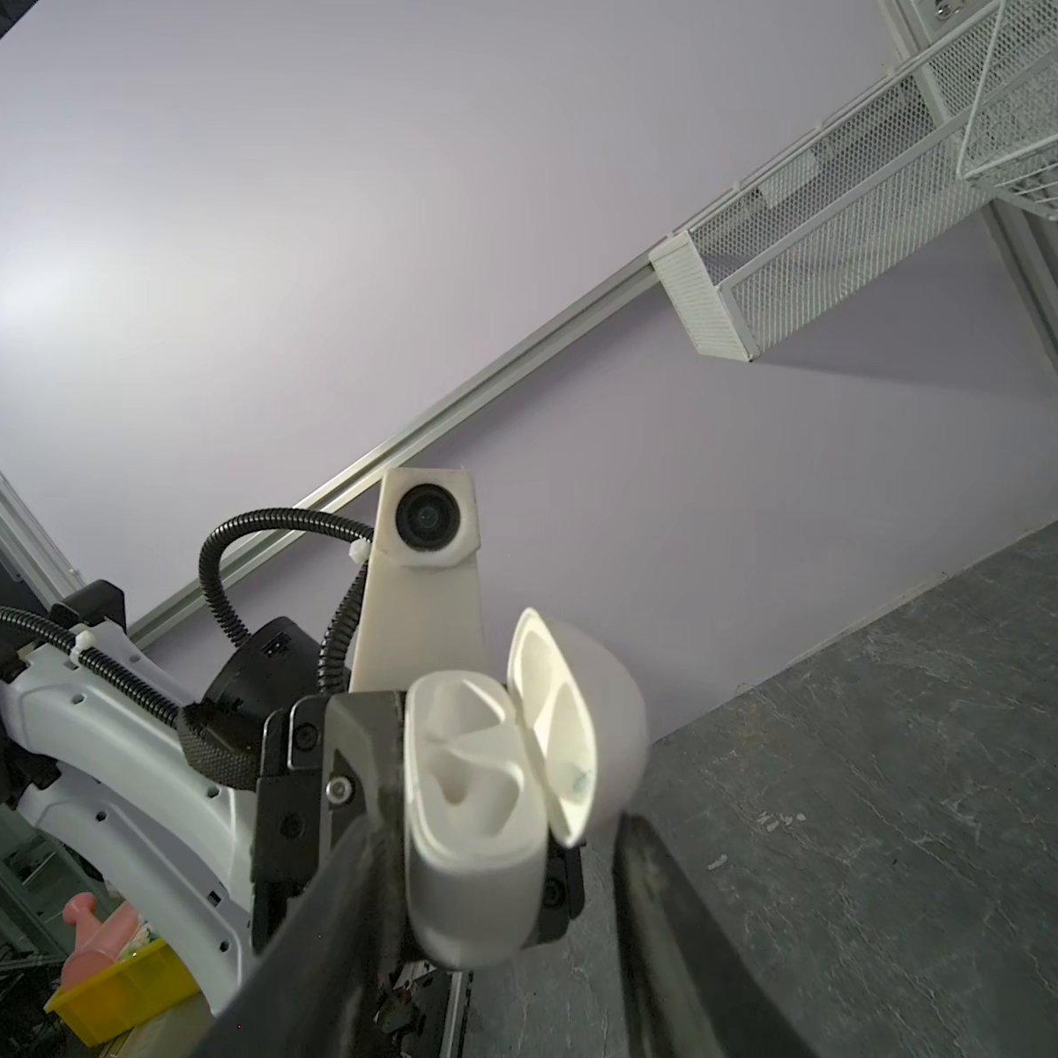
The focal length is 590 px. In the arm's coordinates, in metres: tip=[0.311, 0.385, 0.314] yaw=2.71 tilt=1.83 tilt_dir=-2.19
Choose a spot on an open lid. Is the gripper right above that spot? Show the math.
Open lid: at (568, 723)
Where the gripper would land: (497, 852)
Gap right in the image ~ 0.021 m
Gap up in the image ~ 0.003 m
Image right, in the arm's axes = (cos(yaw), sin(yaw)) = (cos(2.71), sin(2.71)) = (-0.908, 0.418)
Image up, in the arm's axes = (-sin(yaw), cos(yaw)) = (-0.418, -0.908)
Move = gap right * image right + gap up * image up = 0.021 * (-0.908, 0.418) + 0.003 * (-0.418, -0.908) = (-0.020, 0.006) m
Goal = tip + move = (0.311, 0.385) + (-0.020, 0.006) = (0.291, 0.391) m
Length of the move = sqrt((-0.020)**2 + 0.006**2) = 0.021 m
Lined up (within 0.02 m)? 0.021 >= 0.02, so no
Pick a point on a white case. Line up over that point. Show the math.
White case: at (466, 853)
Where the gripper would land: (497, 852)
Gap right in the image ~ 0.001 m
Gap up in the image ~ -0.009 m
Image right, in the arm's axes = (cos(yaw), sin(yaw)) = (cos(2.71), sin(2.71)) = (-0.908, 0.418)
Image up, in the arm's axes = (-sin(yaw), cos(yaw)) = (-0.418, -0.908)
Move = gap right * image right + gap up * image up = 0.001 * (-0.908, 0.418) + (-0.009) * (-0.418, -0.908) = (0.003, 0.009) m
Goal = tip + move = (0.311, 0.385) + (0.003, 0.009) = (0.314, 0.394) m
Length of the move = sqrt(0.003**2 + 0.009**2) = 0.009 m
Already lined up (within 0.02 m)? 0.009 < 0.02, so yes
